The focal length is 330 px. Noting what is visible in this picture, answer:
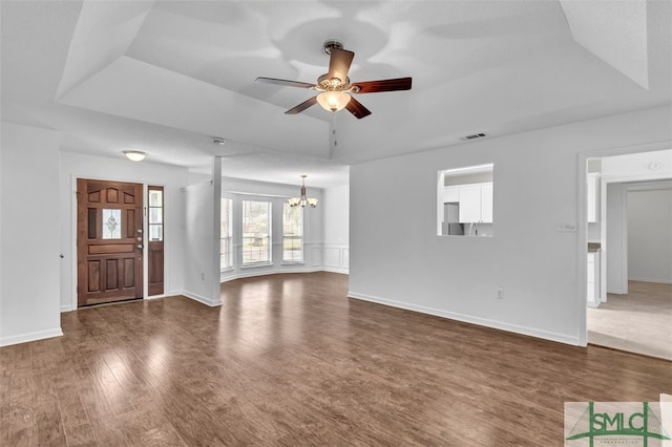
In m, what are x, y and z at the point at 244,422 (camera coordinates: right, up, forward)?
(-0.63, -1.37, 2.30)

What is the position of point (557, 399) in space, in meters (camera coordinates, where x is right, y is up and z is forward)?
(1.71, -1.36, 2.59)

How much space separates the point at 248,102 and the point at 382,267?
338cm

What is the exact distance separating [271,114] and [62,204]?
3716 mm

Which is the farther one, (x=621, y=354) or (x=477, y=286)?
(x=477, y=286)

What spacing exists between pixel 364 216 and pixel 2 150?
498cm

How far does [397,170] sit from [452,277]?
6.36 feet

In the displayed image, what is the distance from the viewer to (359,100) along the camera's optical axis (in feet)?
14.8

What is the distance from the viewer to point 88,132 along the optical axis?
4.22 meters

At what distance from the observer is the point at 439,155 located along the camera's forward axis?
505cm

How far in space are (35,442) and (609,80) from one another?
17.3 ft

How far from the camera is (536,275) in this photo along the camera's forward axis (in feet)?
13.5

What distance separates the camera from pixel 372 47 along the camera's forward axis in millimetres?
3146

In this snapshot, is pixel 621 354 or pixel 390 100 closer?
pixel 621 354

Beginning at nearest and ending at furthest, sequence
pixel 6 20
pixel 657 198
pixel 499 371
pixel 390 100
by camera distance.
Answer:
1. pixel 6 20
2. pixel 499 371
3. pixel 390 100
4. pixel 657 198

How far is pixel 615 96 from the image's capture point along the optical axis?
3121mm

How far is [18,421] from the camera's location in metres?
2.33

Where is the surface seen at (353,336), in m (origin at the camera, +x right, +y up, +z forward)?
(0.21, -1.39, 4.11)

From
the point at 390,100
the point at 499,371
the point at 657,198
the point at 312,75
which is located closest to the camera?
the point at 499,371

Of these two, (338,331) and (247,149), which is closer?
(338,331)

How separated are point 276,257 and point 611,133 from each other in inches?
307

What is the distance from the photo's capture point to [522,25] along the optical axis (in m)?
2.84

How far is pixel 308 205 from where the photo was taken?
9336 mm
